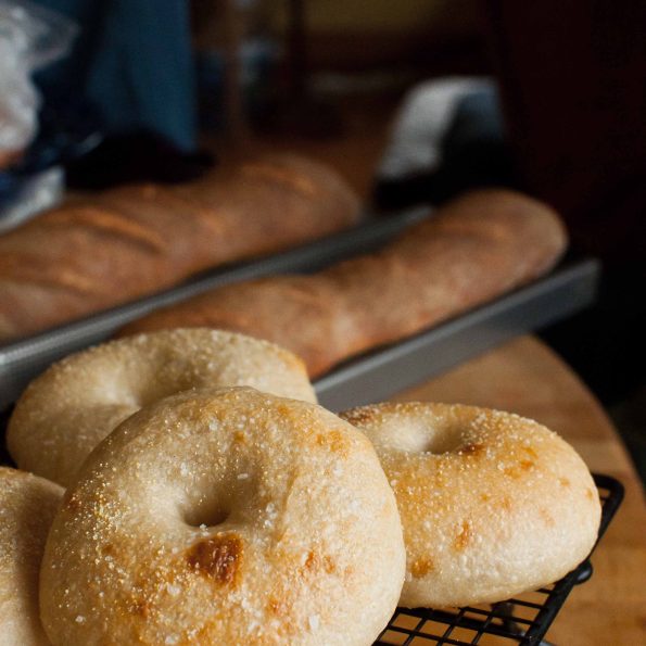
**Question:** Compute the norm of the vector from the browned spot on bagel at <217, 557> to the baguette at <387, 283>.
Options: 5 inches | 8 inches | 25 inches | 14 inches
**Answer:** 14 inches

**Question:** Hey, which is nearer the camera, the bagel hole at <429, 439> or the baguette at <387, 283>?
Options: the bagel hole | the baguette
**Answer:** the bagel hole

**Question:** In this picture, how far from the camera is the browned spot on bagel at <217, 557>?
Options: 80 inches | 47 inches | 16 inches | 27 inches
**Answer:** 16 inches

